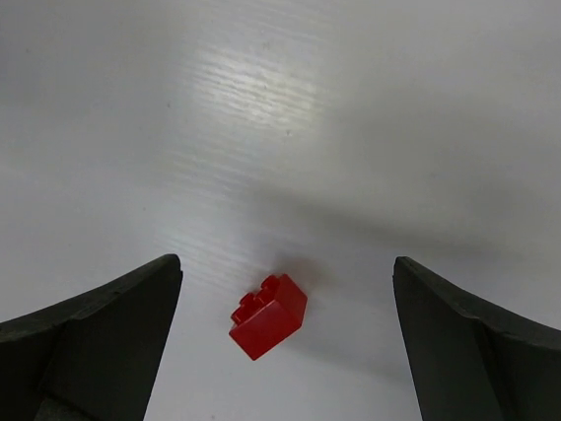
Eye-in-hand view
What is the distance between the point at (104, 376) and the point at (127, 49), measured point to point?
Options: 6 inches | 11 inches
6 inches
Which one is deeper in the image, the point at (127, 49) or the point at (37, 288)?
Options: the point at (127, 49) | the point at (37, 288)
the point at (37, 288)
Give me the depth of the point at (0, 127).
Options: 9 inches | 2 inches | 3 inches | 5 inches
9 inches
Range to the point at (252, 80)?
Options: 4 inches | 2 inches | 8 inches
8 inches
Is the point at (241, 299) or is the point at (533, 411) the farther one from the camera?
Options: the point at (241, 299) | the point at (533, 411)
the point at (241, 299)
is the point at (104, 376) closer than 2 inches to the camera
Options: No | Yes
No
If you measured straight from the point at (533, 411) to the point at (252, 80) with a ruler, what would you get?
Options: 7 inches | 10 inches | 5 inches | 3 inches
7 inches
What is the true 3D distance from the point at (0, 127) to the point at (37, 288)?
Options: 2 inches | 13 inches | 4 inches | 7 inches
4 inches
